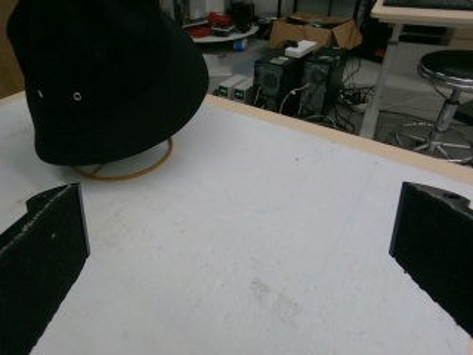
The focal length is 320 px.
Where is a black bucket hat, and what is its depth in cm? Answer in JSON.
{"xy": [111, 59], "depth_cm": 33.6}
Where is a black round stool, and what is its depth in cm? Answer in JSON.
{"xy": [467, 70], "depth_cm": 111.4}
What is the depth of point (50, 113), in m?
0.377
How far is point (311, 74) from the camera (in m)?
1.715
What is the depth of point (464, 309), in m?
0.070
